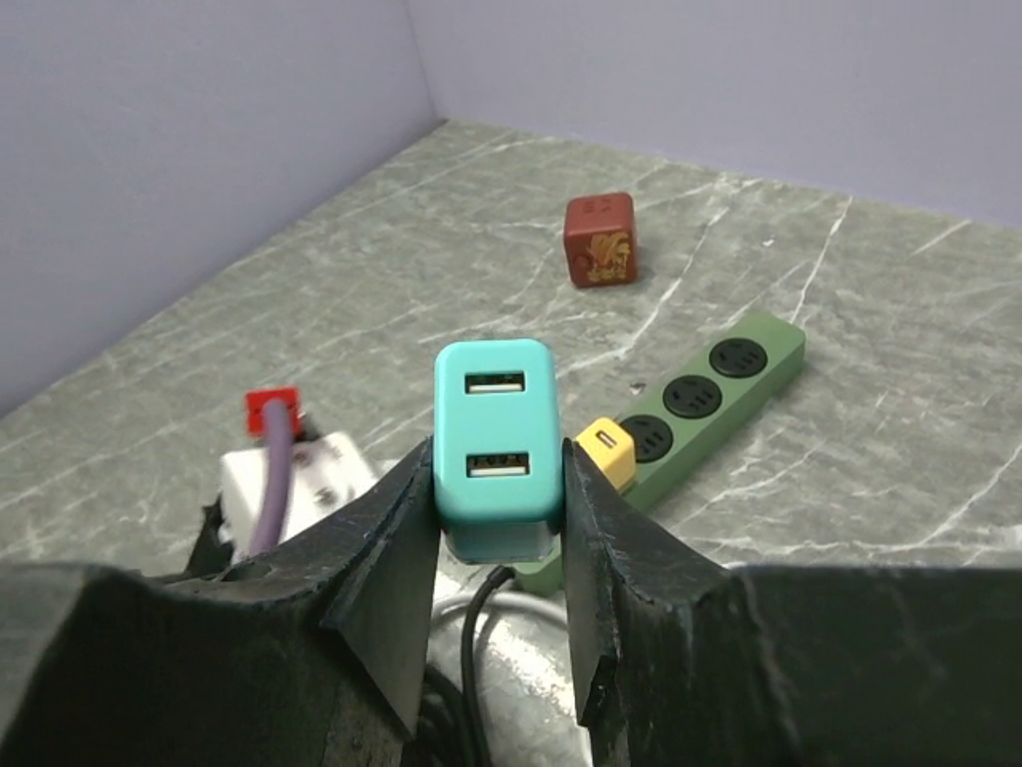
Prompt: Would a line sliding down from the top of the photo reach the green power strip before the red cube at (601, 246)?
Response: no

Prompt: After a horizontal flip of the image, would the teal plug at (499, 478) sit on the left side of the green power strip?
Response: no

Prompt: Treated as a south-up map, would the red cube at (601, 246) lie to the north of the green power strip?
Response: no

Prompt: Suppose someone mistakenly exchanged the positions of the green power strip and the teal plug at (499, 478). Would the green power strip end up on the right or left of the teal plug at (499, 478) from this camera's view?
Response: left

